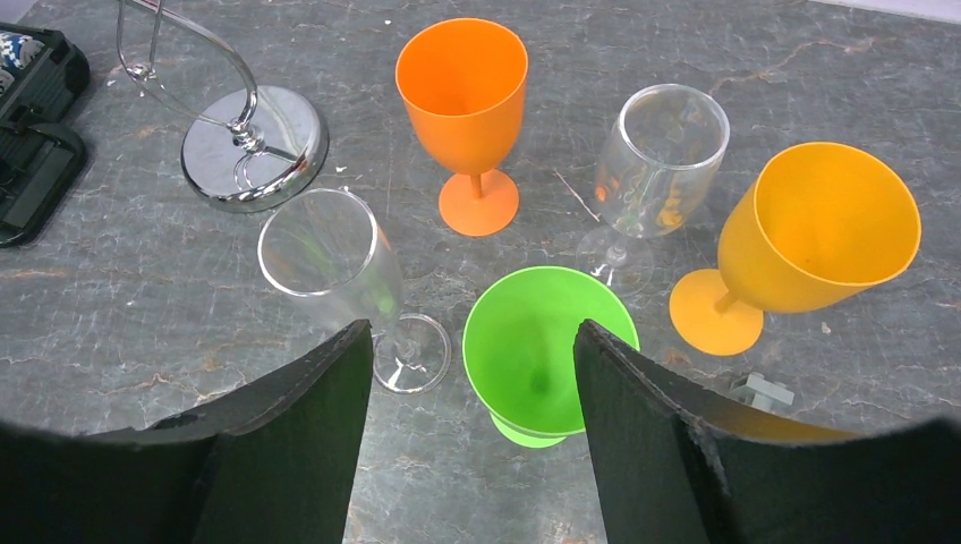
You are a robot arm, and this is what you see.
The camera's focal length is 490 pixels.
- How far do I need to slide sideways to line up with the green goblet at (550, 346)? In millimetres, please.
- 49 mm right, roughly.
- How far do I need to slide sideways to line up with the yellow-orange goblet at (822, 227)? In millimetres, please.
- 215 mm right, roughly.
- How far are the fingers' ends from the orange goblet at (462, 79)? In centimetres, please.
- It's 26.1 cm.
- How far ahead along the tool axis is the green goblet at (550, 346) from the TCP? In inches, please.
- 3.3 in along the approach axis.
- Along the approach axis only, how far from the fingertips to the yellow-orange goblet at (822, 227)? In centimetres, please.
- Roughly 13.1 cm.
